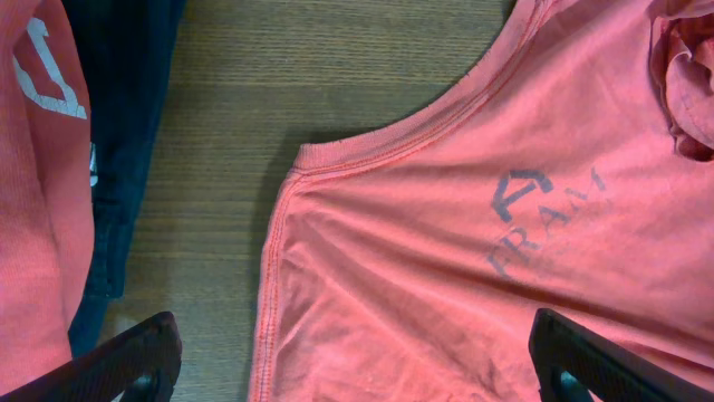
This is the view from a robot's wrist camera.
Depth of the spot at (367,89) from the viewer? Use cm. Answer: 22.3 centimetres or so.
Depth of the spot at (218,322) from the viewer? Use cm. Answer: 21.5 centimetres or so.
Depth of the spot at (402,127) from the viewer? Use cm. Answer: 22.4 centimetres or so.
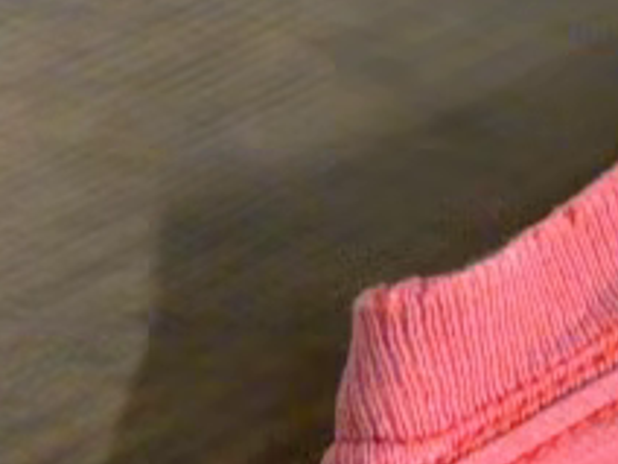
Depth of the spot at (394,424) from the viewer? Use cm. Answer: 10.3 centimetres or so.
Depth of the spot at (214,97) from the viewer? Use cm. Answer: 11.2 centimetres or so.
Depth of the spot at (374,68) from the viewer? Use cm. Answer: 11.4 centimetres or so.
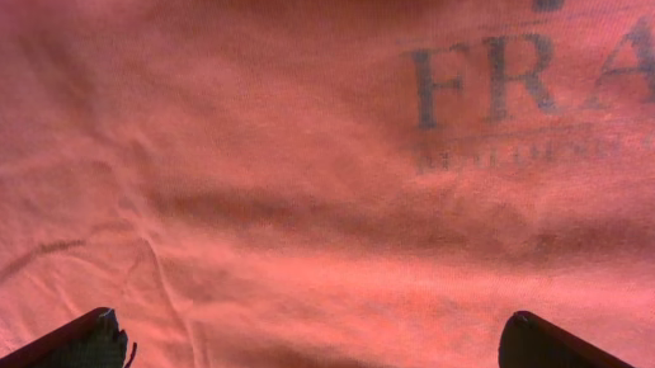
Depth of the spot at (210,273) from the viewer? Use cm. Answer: 15.1 centimetres or so.
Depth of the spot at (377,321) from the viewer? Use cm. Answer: 14.9 centimetres or so.
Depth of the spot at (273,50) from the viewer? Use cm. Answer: 11.6 centimetres or so.
